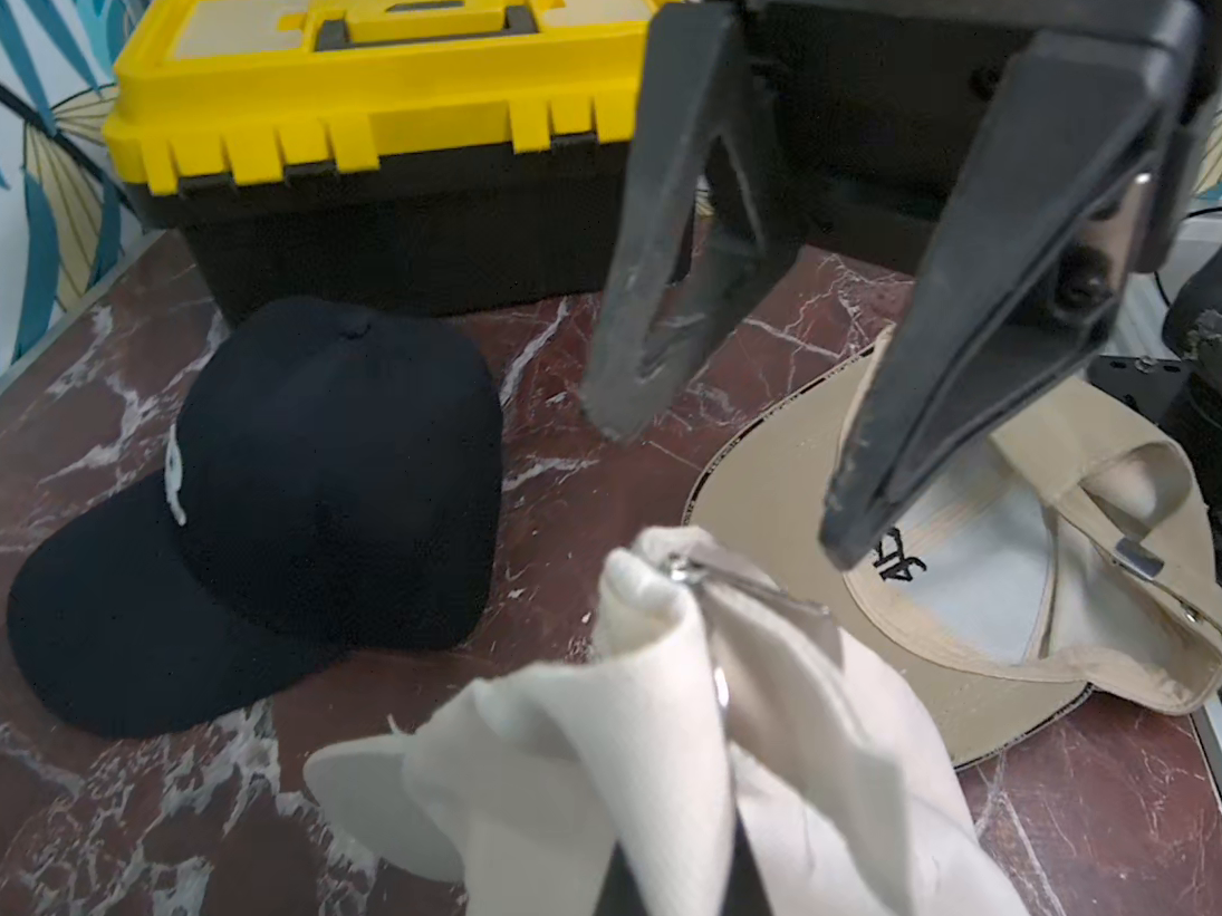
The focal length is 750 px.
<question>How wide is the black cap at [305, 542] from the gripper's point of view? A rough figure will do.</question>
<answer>15 cm.</answer>
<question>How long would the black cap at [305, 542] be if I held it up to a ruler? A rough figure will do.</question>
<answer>25 cm.</answer>
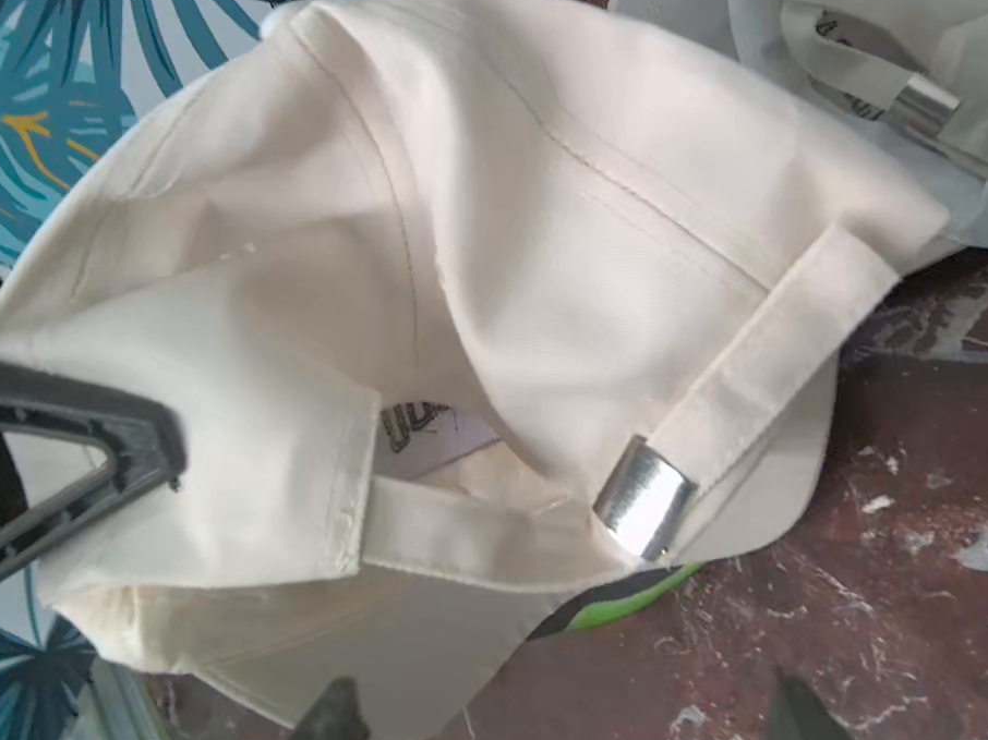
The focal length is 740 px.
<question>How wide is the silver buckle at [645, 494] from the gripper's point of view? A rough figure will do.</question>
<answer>2 cm.</answer>
